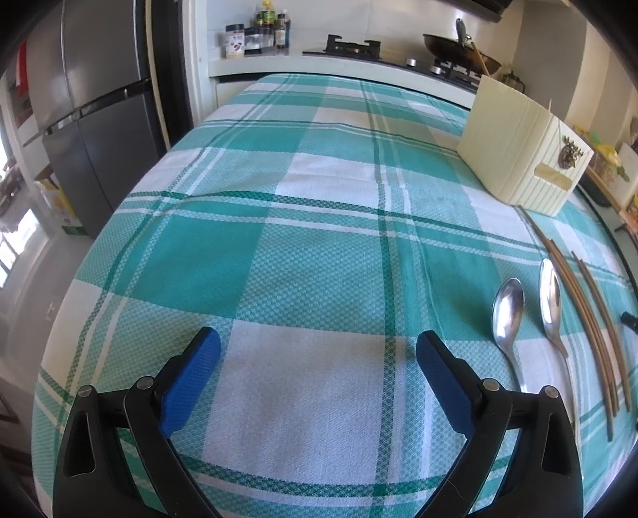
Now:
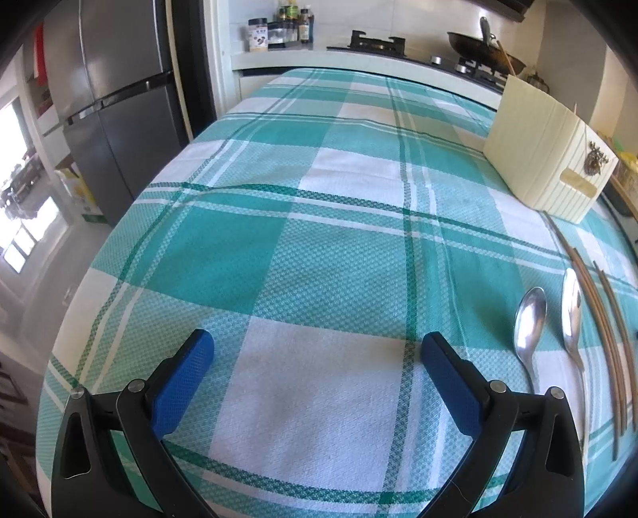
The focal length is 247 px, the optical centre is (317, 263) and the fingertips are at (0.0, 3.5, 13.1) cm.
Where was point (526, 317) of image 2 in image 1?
[504, 307]
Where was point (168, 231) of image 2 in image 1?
[150, 240]
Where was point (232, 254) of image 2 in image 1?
[213, 260]
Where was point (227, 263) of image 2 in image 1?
[208, 269]
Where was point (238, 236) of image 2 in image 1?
[218, 242]
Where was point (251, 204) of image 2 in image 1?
[229, 210]
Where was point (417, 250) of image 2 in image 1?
[392, 248]
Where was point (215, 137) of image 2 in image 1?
[193, 145]
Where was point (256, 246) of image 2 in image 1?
[237, 252]
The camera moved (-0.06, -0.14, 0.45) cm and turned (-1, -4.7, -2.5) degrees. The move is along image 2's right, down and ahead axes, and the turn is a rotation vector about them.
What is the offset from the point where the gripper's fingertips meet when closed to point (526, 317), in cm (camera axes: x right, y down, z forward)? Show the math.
Same point in image 1: (504, 307)
Lens distortion: too large to triangulate
Estimated depth ≈ 10.0 cm
Right of the camera ≈ 11.9 cm
Down from the camera ≈ 3.0 cm
From the fingertips = (right, down, depth) − fingertips = (11.9, 3.0, 10.0) − (0.0, 3.5, 13.1) = (11.9, -0.5, -3.1) cm
Between the fingers? no
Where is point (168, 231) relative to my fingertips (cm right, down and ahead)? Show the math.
Same point in image 1: (150, 240)
Lens distortion: too large to triangulate
Estimated depth ≈ 15.1 cm
Right of the camera ≈ -10.5 cm
Down from the camera ≈ -2.3 cm
From the fingertips = (right, down, depth) − fingertips = (-10.5, -2.3, 15.1) − (0.0, 3.5, 13.1) = (-10.5, -5.8, 2.0) cm
Between the fingers? no
